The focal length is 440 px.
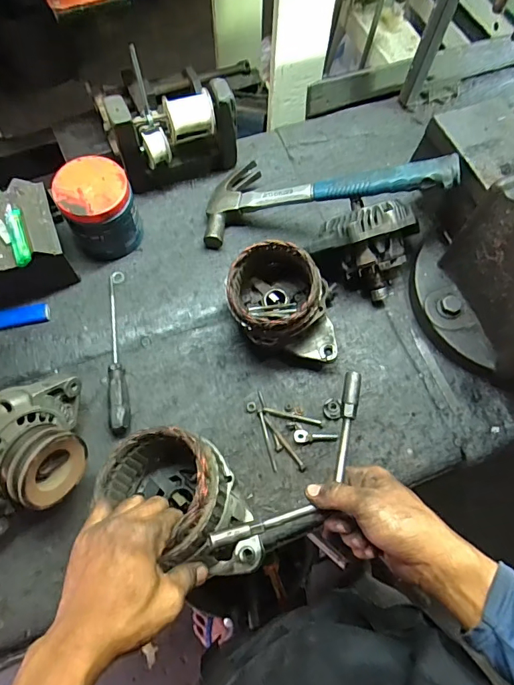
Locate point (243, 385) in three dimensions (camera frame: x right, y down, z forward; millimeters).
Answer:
(-17, 56, 572)

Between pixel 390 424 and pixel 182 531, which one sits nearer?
pixel 182 531

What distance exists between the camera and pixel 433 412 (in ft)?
1.84

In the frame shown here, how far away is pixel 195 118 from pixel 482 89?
57.2 cm

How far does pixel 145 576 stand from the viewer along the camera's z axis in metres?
0.34

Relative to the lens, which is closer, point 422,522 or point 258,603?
point 422,522

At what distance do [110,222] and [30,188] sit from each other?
0.12 m

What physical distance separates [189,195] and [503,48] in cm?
63.3

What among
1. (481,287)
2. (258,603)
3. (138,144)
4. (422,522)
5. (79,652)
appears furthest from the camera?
(258,603)

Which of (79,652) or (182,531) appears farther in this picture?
(182,531)

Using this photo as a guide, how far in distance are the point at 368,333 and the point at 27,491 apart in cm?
44.2

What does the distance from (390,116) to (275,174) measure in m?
0.25

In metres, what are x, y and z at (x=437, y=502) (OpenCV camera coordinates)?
(0.647, 0.575, 1.575)

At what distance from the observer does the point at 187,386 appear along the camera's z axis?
22.42 inches

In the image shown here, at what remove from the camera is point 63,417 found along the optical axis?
0.50m

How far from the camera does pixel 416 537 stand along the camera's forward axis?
35.3 cm

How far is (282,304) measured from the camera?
57.1 cm

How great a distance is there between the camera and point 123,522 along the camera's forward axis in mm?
354

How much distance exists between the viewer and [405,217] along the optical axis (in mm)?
556

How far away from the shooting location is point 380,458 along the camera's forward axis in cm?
53.7

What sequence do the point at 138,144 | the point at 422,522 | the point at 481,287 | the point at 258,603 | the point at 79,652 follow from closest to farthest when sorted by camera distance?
the point at 79,652
the point at 422,522
the point at 481,287
the point at 138,144
the point at 258,603

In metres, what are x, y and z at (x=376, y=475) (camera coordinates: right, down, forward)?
(0.111, 0.123, 0.407)

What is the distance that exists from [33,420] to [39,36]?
210.9 centimetres
